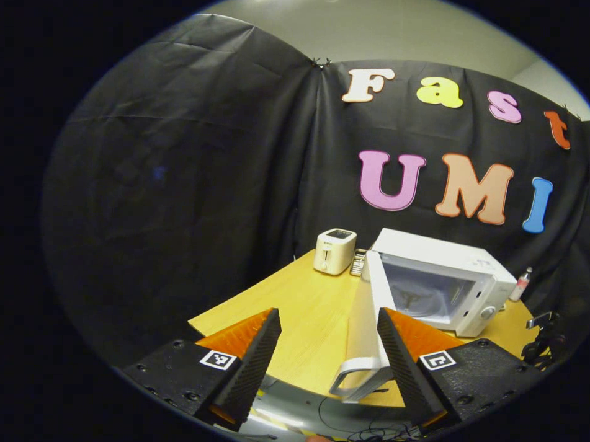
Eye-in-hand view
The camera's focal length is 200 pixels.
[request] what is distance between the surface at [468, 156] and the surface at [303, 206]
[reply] 0.845 meters
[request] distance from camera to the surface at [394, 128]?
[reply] 0.713 meters
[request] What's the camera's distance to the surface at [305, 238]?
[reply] 1.050 meters
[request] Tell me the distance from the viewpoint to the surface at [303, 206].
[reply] 1.026 meters
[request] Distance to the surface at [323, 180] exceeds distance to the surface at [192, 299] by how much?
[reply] 0.321 meters
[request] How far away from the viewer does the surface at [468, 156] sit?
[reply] 0.541 meters
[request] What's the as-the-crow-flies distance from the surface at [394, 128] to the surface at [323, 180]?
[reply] 0.447 meters
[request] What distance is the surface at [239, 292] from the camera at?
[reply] 0.790 meters
